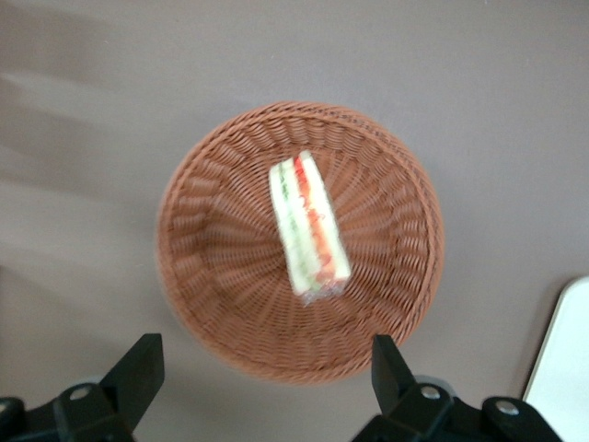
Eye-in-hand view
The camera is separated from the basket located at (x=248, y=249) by 0.406 metres.
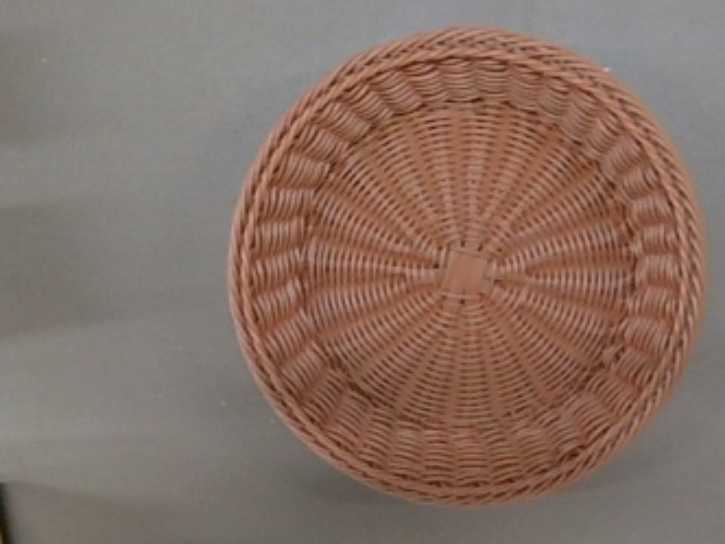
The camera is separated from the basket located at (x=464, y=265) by 0.559 metres.
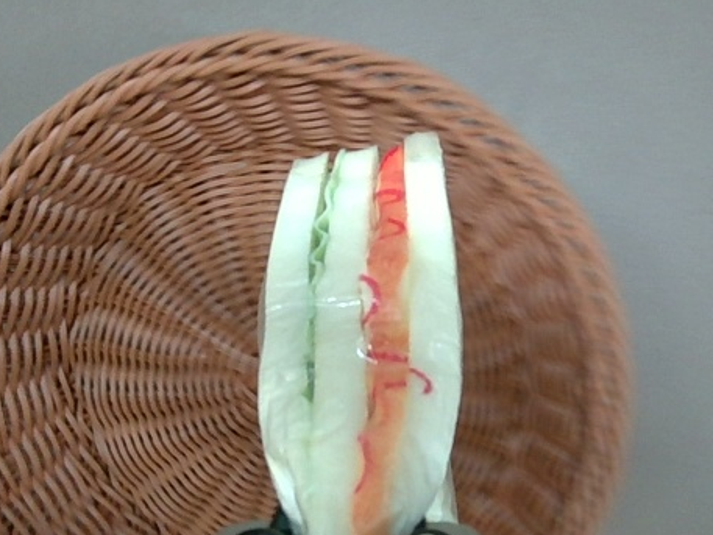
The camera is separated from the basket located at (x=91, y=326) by 0.302 metres.
